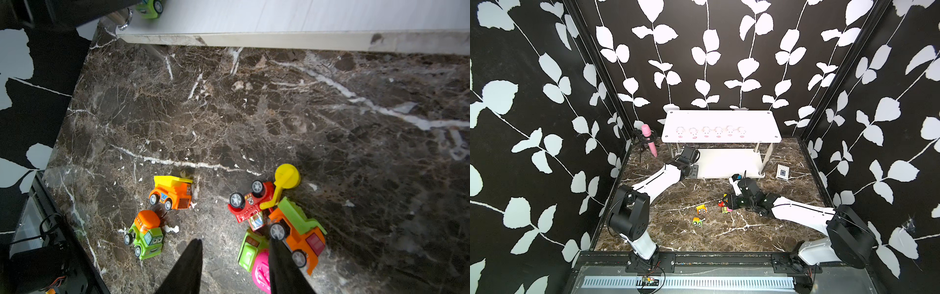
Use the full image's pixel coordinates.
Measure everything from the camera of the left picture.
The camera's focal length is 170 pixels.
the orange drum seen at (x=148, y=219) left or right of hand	left
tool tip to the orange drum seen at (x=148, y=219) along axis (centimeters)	9.2
